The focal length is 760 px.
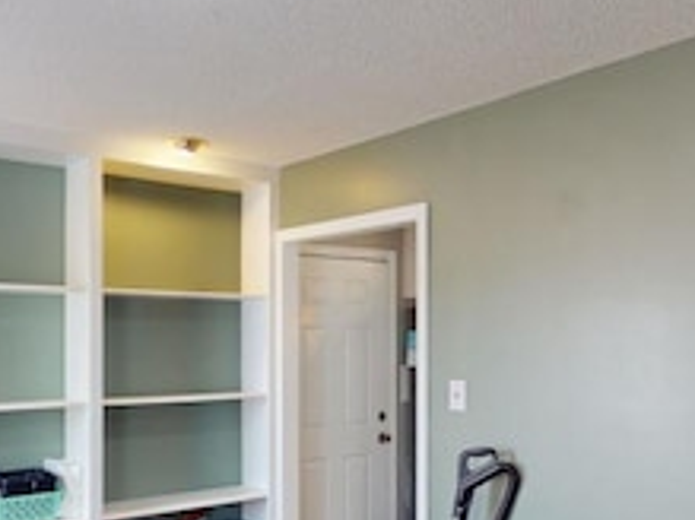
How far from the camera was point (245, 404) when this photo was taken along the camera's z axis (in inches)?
158

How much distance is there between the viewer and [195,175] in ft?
12.3

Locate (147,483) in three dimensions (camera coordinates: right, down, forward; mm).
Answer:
(-1034, 1151, 3662)

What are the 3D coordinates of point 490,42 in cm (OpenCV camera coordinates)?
(40, -65, 254)

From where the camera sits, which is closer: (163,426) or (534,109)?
(534,109)

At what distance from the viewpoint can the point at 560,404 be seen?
2804 mm

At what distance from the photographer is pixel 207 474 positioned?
153 inches

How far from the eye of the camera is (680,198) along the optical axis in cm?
259

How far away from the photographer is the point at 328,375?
447cm

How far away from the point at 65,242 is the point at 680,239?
99.4 inches

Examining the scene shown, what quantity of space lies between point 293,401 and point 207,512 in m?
0.75

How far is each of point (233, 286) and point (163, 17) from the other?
83.3 inches

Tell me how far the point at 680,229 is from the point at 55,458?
106 inches

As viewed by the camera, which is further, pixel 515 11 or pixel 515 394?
pixel 515 394

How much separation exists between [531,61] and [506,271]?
29.5 inches

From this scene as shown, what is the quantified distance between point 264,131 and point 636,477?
1.96 meters

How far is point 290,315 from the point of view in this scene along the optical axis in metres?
3.95

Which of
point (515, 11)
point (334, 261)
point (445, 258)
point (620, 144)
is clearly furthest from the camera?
point (334, 261)

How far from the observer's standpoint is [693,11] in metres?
2.42

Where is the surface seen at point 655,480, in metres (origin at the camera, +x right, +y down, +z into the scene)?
(0.94, 0.71, 2.54)

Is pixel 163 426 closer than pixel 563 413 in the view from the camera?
No

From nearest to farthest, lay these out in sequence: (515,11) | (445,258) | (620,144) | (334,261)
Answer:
(515,11) → (620,144) → (445,258) → (334,261)

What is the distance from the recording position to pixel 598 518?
8.70 feet
